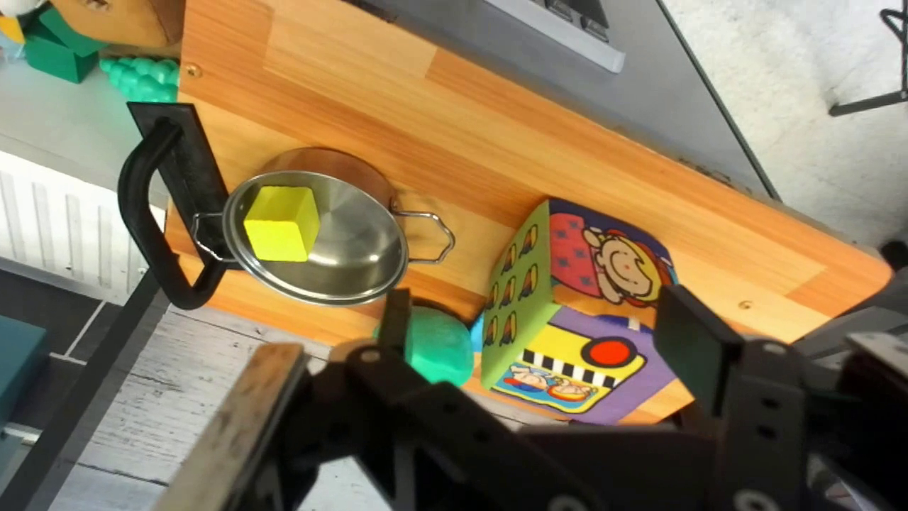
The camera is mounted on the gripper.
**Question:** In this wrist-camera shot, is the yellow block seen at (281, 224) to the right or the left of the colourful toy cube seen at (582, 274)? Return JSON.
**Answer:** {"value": "left"}

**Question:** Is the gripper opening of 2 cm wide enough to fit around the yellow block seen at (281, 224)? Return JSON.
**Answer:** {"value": false}

